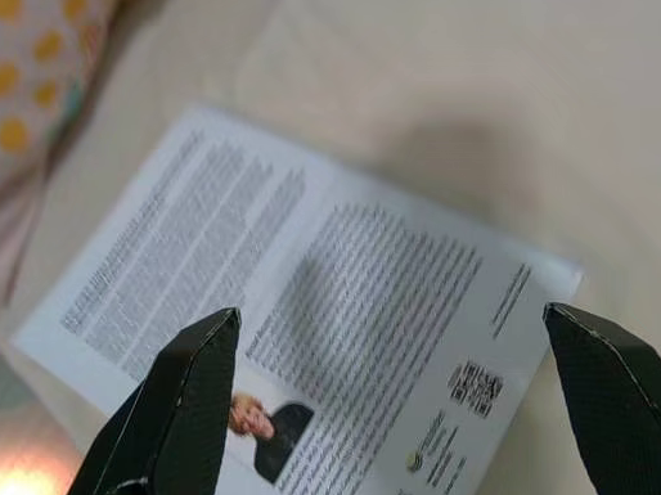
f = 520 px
How much is the distance from the cover at pixel (x=305, y=329) to point (x=108, y=293) (meters)? Roughly is fine.
=> Approx. 0.09 metres.
Can you tell how far point (x=88, y=239) is from the camera (meters)? Roughly is fine.
=> Approx. 0.24 metres.
Could you estimate how far the cover at pixel (x=305, y=329) is from the camera (meters)? Roughly is fine.
=> Approx. 0.19 metres.
Tell me by how much point (x=108, y=293) is farther from the camera than point (x=553, y=241). In meters, please. Roughly is fine.
=> Approx. 0.05 metres.
Give me the depth of point (x=531, y=193). In meters, please. Roughly is fine.
=> Approx. 0.18 metres.
how much further is point (x=149, y=107) than point (x=201, y=331) from the cam
In meters, please. Roughly is fine.
=> Approx. 0.15 metres.
distance camera point (x=275, y=233)
In meters, please. Roughly is fine.
=> Approx. 0.21 metres.
